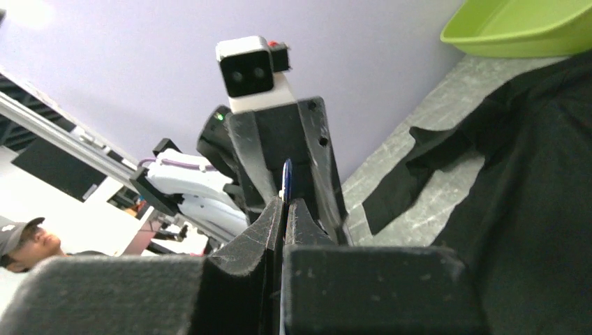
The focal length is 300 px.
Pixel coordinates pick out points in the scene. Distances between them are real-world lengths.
Distance from the point at 174,121 to the point at 234,67? Answer in a sentence.

The straight-line distance between the point at 234,67 and the point at 174,121 is 22.5 inches.

Please estimate how far the point at 26,17 lies from the point at 223,165. Answer in a sentence.

The direct distance between the point at 26,17 and the point at 223,165 works out to 26.2 inches.

Can you estimate how far the point at 192,121 is from the point at 166,90? Answer in a sentence.

The straight-line distance between the point at 166,90 and the point at 192,121 is 3.6 inches.

the point at 166,90 further than 16 inches from cam

Yep

Along the camera's viewing axis, how much farther is the point at 192,121 than the point at 223,165? Answer in a sentence.

The additional distance from the camera to the point at 192,121, beyond the point at 223,165, is 15.5 inches.

Pick the farther one: the point at 234,67 or the point at 26,17. Answer in a sentence.

Ranking the point at 234,67 and the point at 26,17 by depth, the farther comes out as the point at 26,17.

